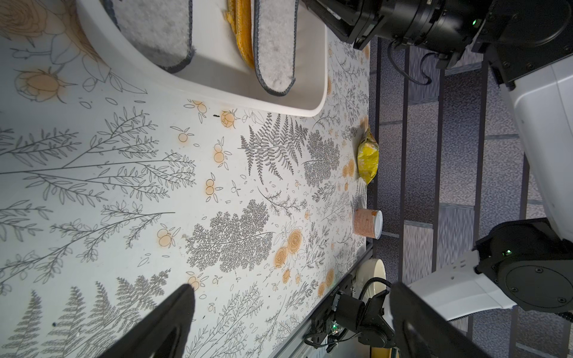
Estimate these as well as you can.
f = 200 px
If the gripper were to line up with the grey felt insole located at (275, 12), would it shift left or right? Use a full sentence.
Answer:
To grasp the grey felt insole located at (275, 12), the jaws have to slide left.
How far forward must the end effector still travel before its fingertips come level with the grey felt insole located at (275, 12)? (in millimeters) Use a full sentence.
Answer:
The approach depth from the fingertips to the grey felt insole located at (275, 12) is about 221 millimeters.
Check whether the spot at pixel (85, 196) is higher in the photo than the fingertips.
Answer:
Yes.
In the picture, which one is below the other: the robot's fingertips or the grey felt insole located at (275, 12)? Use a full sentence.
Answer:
In the picture, the robot's fingertips are below the grey felt insole located at (275, 12).
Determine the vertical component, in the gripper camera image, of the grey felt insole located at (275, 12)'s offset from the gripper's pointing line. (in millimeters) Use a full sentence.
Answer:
In the wrist view, the vertical jog that puts the tool tip in line with the grey felt insole located at (275, 12) is 141 millimeters up.
